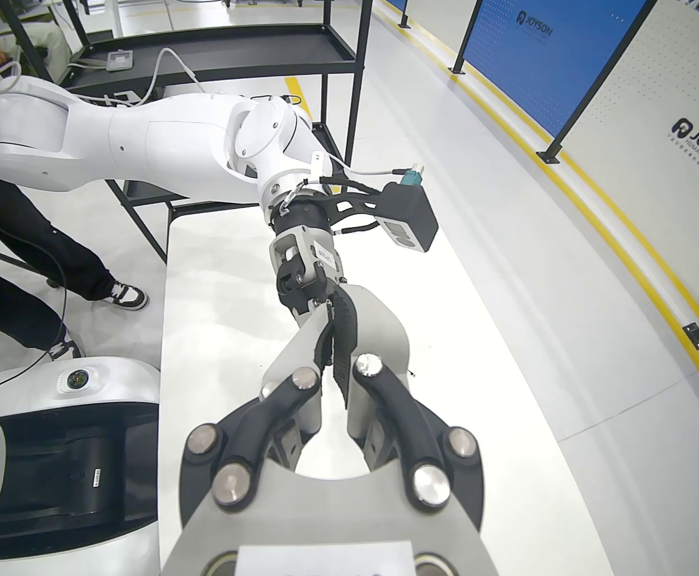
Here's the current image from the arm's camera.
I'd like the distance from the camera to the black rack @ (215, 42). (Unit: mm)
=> 771mm or so.
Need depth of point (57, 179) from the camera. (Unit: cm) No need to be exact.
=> I'd say 28cm.
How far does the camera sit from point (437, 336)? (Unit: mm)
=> The camera is 489mm from point (437, 336).
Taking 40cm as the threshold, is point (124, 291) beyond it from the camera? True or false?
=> True.
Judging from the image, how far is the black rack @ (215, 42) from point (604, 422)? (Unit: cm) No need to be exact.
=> 193cm
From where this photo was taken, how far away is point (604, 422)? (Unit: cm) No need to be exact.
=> Approximately 104cm.
